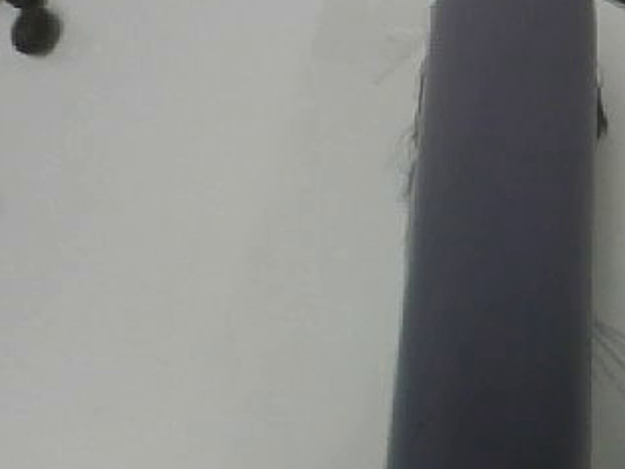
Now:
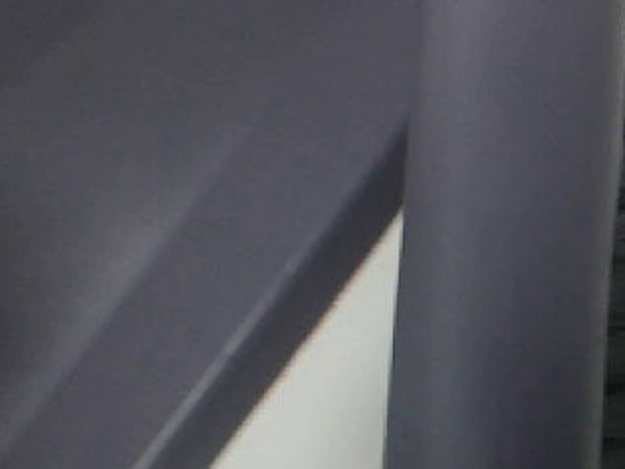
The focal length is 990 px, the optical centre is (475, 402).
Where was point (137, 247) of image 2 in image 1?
out of view
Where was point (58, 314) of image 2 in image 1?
out of view
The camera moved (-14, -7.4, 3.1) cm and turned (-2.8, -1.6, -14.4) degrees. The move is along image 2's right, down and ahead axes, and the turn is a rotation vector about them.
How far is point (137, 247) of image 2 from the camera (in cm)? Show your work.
Same point in image 1: out of view, so can't triangulate
Estimated depth: about 18.1 cm
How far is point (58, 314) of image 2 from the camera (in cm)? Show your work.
Same point in image 1: out of view, so can't triangulate
Estimated depth: about 18.0 cm
